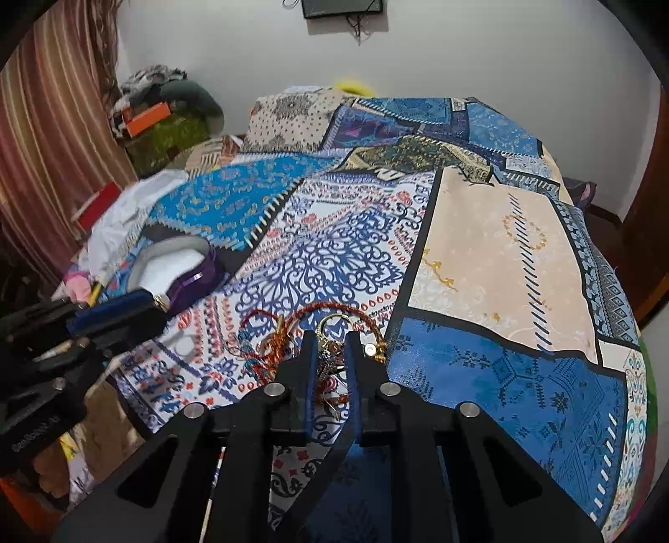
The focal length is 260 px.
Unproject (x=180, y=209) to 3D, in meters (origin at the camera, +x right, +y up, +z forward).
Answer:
(-0.198, 0.092, 0.304)

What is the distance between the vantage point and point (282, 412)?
0.230 feet

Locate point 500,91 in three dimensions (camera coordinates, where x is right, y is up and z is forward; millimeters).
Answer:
(905, 963, 846)

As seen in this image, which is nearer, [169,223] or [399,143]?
[169,223]

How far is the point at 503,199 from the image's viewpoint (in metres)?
0.24

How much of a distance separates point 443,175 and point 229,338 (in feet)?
0.81

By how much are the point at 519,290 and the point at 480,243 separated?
5.2cm

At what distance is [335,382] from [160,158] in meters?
1.72

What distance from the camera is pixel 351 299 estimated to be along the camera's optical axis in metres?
0.15

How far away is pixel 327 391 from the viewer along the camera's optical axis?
0.12 meters

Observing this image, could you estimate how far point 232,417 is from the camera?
2.46 inches

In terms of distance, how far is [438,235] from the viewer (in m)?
0.18

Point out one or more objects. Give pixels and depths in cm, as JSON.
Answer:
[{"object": "patchwork blue bedspread", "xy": [480, 259], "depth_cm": 17.2}]

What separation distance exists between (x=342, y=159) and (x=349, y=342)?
36.6 centimetres

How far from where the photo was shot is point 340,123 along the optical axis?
53.9 centimetres

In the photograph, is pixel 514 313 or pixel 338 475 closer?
pixel 338 475

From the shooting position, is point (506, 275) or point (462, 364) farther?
point (506, 275)

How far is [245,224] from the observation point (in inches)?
11.01
